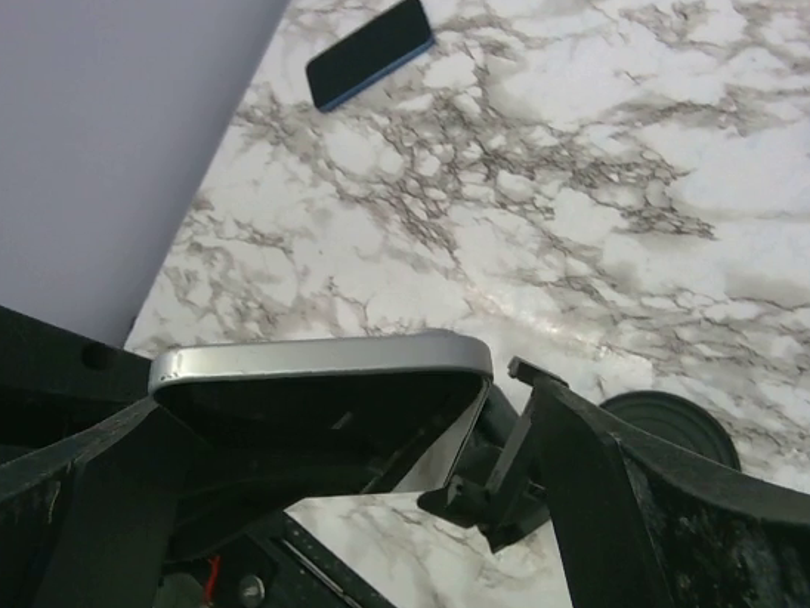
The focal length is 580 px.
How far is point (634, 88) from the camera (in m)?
0.47
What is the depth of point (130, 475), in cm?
11.1
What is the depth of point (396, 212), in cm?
56.4
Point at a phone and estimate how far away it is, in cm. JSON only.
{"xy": [380, 46], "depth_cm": 60.8}
